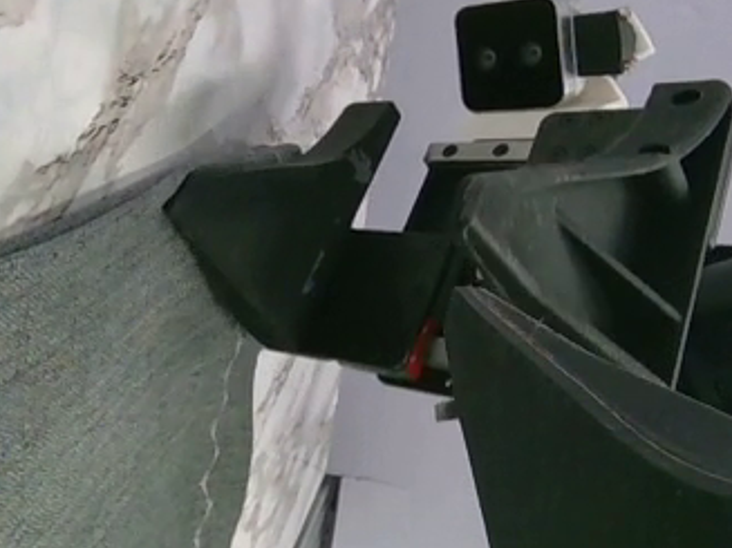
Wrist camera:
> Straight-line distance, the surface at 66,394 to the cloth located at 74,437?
They're about 15 millimeters apart.
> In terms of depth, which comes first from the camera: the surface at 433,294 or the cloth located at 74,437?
The cloth located at 74,437 is nearer.
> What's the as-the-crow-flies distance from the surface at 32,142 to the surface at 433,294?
Straight line: 151 millimeters.
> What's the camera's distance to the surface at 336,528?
That's 804 millimeters.
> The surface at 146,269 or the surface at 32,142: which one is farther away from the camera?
It would be the surface at 146,269.
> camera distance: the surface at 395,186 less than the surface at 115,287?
No.
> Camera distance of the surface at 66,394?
Around 200 millimeters.
